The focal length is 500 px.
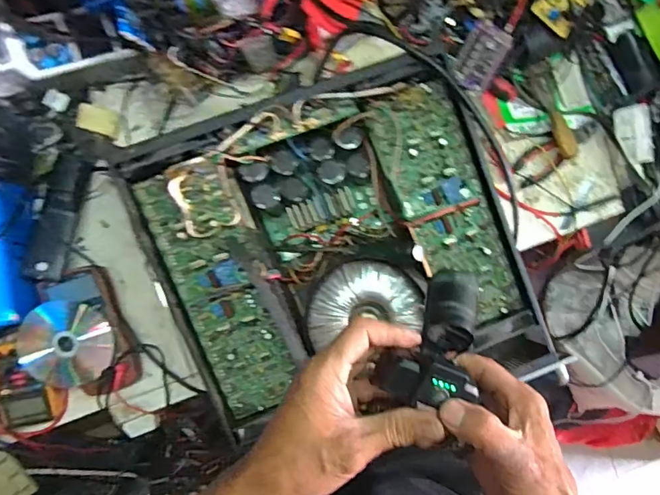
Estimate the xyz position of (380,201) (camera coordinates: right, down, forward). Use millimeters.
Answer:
(78, -62, 721)

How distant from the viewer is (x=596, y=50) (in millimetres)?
715

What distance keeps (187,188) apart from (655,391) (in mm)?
842

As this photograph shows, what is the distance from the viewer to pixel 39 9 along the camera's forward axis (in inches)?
29.02

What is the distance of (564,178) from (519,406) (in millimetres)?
506

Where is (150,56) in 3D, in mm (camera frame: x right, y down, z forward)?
(-208, -228, 717)

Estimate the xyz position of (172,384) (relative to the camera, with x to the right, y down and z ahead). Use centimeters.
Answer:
(-22.2, 20.7, 77.2)

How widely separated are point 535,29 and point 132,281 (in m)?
0.679

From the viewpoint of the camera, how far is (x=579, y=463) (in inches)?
50.53

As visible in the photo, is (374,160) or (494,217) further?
(374,160)

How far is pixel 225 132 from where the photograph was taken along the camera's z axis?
669 millimetres

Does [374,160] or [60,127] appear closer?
[374,160]

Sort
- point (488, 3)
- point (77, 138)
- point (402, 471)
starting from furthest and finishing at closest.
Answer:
point (77, 138), point (488, 3), point (402, 471)

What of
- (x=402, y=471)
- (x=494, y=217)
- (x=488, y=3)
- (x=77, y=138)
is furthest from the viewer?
(x=77, y=138)

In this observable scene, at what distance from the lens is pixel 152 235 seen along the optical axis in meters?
0.684

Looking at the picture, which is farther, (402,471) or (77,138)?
(77,138)

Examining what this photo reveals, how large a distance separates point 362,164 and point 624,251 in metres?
0.467

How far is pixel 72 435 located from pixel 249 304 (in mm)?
539

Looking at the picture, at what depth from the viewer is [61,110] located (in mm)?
794

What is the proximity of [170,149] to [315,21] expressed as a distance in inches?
9.91

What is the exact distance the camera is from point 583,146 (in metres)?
0.738

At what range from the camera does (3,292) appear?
27.98 inches

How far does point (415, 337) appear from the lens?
361 mm
